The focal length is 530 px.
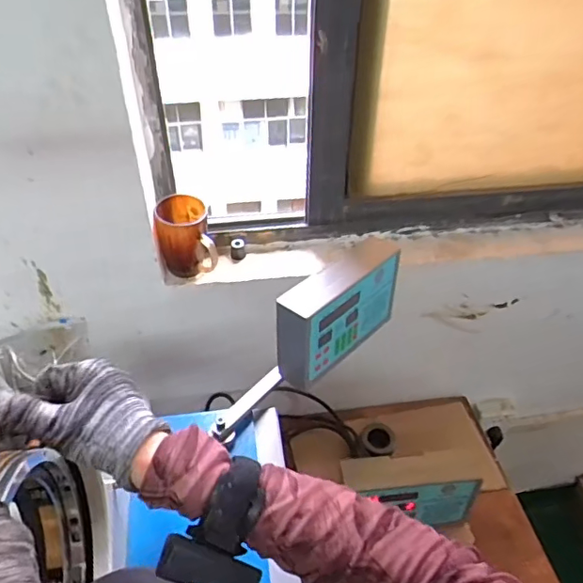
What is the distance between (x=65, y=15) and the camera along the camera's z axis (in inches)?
22.80

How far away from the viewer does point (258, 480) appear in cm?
37.6

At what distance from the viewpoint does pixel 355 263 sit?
794 millimetres

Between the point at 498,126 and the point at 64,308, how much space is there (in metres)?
0.77

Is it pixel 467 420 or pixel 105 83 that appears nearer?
pixel 105 83

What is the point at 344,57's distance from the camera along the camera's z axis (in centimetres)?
74.7

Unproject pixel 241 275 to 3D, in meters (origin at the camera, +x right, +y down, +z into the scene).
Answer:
(-0.083, -0.025, 0.868)

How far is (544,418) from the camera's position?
1341mm

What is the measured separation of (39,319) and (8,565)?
0.61 m

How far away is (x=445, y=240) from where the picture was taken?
946 mm

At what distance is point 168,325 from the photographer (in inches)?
36.65

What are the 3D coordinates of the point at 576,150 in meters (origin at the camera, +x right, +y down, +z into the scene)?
(0.467, -0.230, 0.866)

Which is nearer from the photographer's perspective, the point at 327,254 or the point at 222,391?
the point at 327,254

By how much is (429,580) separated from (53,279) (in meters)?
0.68

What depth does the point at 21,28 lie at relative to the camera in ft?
1.92

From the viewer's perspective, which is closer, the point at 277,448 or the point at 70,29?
the point at 70,29

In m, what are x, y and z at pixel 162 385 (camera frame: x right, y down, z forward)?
(-0.245, 0.177, 1.003)

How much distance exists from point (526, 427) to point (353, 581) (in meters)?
1.17

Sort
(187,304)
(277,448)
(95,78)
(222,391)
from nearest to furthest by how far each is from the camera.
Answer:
(95,78), (277,448), (187,304), (222,391)

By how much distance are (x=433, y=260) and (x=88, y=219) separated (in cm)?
58.7

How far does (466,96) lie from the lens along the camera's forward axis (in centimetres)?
83.2

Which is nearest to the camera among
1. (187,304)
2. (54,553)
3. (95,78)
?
(54,553)

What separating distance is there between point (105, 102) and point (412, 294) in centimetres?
62.4
